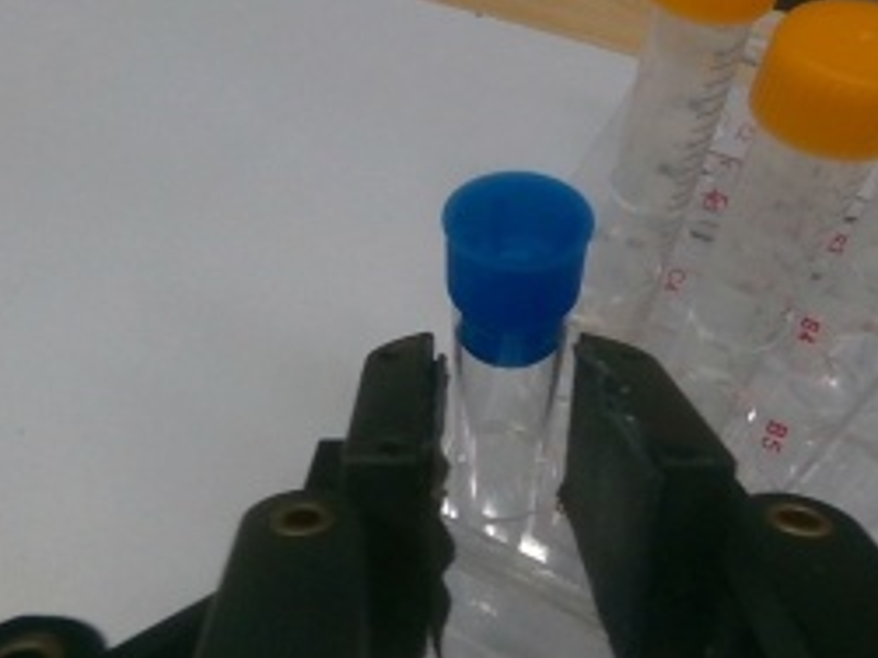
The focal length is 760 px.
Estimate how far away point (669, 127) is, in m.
0.135
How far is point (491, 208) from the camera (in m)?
0.069
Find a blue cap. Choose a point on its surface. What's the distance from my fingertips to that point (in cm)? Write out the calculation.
Where the fingertips would meet: pixel (489, 404), depth ≈ 11.2 cm
Blue cap: pixel (515, 218), depth ≈ 6.9 cm
Forward = object depth - fingertip depth = 6.9 - 11.2 = -4.3 cm
Right of the fingertips ≈ -0.1 cm
Down from the fingertips ≈ -1.9 cm
Total distance = √(forward² + right² + down²) = √((-4.3)² + (-0.1)² + (-1.9)²) = 4.7 cm
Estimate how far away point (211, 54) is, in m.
0.307
